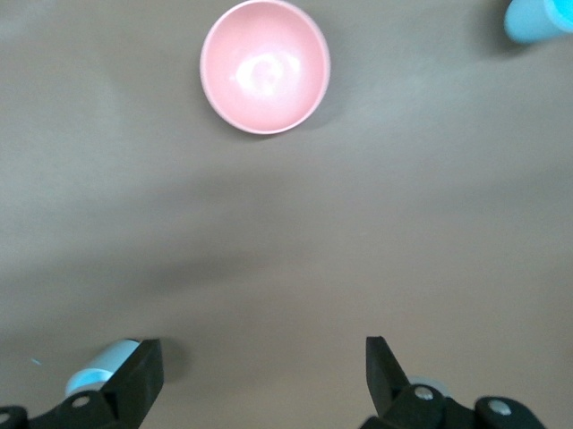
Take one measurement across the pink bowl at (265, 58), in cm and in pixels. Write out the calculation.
Actual size ≈ 13.4 cm
Edge pixels: (200, 67), (329, 67)
Apparent size = 329 − 200 = 129 px
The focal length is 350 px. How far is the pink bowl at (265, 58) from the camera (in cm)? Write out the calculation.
Depth = focal length × actual size ÷ apparent size = 350 × 13.4 ÷ 129 = 36.4 cm
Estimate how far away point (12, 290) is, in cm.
47.7
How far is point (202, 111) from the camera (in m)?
0.422
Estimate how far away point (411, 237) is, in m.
0.455
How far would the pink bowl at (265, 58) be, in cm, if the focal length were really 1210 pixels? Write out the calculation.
Depth = focal length × actual size ÷ apparent size = 1210 × 13.4 ÷ 129 = 125.7 cm
